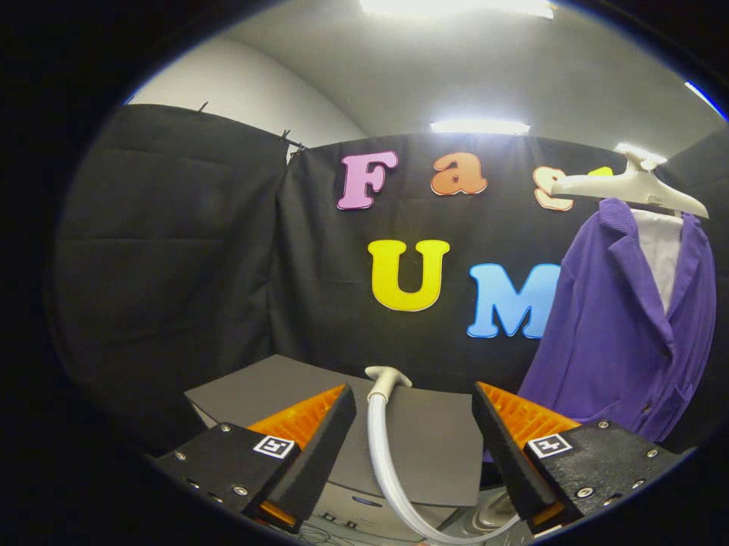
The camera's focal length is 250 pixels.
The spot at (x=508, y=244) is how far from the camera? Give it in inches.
~31.7 in
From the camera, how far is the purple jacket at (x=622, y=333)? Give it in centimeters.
~20.4 cm
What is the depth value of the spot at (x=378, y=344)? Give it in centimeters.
~96.7 cm
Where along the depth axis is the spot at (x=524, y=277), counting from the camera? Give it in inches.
~30.2 in
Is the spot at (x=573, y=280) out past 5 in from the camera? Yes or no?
yes
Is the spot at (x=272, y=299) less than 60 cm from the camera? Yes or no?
no
